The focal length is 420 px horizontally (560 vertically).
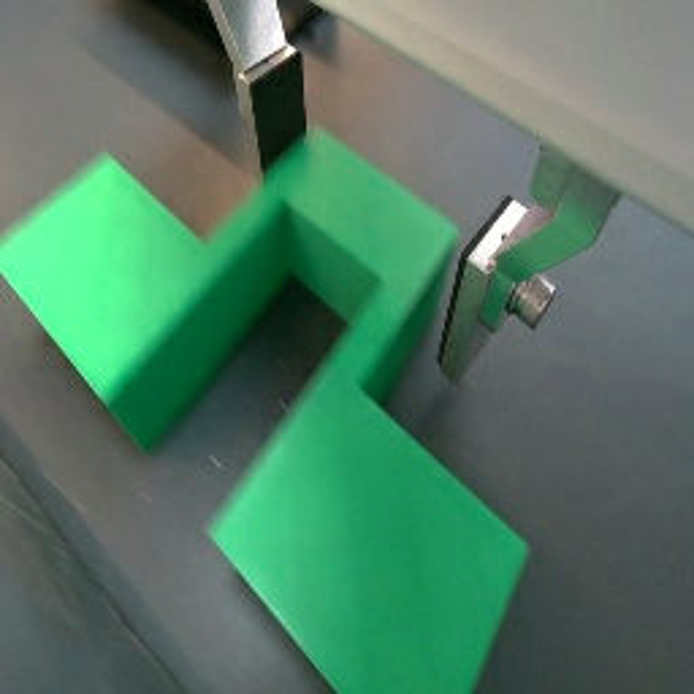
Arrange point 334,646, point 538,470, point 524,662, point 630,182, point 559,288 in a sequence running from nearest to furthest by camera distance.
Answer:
point 630,182
point 334,646
point 524,662
point 538,470
point 559,288

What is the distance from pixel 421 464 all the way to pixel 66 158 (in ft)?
0.617

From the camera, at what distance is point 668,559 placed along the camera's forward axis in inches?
4.95

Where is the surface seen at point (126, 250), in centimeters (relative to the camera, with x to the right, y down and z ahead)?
(-6.7, -2.2, 13.1)

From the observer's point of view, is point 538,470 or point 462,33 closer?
point 462,33

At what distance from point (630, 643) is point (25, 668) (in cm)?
15.4

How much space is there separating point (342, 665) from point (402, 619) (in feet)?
0.048

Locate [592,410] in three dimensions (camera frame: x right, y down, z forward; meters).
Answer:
(0.087, 0.017, 0.145)

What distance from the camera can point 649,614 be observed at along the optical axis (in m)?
0.120

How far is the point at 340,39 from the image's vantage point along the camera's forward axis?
9.10 inches

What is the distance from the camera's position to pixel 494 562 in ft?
0.315

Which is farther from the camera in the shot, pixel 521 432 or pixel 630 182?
pixel 521 432

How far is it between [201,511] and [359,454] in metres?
0.052

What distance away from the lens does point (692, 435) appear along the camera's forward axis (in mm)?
141

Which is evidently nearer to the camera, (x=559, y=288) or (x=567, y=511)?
(x=567, y=511)

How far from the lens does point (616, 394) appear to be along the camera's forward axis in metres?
0.147

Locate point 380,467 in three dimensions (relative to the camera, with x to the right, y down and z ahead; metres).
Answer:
(0.011, 0.025, 0.115)

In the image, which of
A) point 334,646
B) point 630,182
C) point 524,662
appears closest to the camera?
point 630,182

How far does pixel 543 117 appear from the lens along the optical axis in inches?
2.53

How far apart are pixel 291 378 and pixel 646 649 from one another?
120mm

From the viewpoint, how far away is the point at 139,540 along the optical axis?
0.126 metres

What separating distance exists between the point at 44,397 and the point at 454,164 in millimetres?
178

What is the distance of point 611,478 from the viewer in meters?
0.135
